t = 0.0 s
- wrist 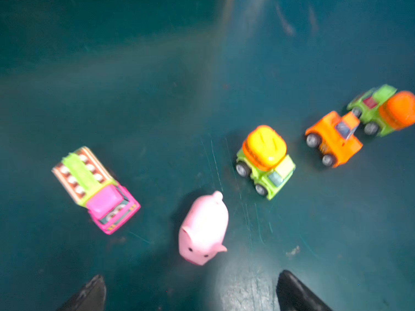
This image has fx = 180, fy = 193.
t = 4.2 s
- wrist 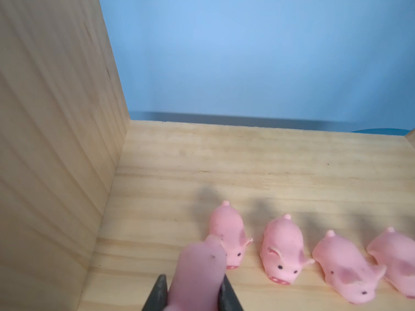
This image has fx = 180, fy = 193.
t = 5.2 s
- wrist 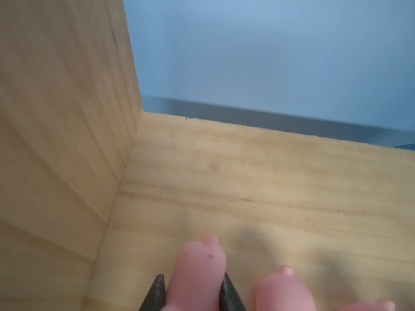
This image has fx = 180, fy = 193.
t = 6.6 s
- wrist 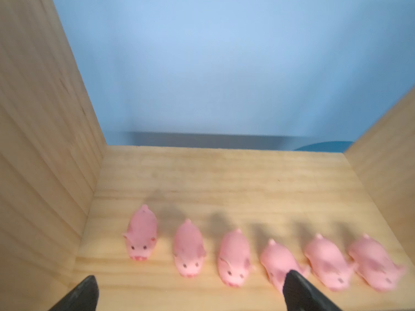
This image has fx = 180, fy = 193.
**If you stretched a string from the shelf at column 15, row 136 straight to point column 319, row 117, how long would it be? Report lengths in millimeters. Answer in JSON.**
{"result_mm": 476}

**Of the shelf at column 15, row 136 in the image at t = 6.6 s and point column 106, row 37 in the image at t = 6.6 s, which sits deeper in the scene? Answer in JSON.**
{"result": "point column 106, row 37 in the image at t = 6.6 s"}

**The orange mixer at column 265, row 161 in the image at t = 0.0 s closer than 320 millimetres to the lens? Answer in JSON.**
{"result": true}

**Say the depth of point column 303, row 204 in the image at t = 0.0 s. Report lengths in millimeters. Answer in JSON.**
{"result_mm": 175}

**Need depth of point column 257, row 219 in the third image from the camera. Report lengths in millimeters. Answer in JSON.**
{"result_mm": 140}

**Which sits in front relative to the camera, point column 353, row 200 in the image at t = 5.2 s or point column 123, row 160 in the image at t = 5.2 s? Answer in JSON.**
{"result": "point column 123, row 160 in the image at t = 5.2 s"}

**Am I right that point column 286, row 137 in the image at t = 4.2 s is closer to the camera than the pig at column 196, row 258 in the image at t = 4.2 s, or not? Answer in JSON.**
{"result": false}

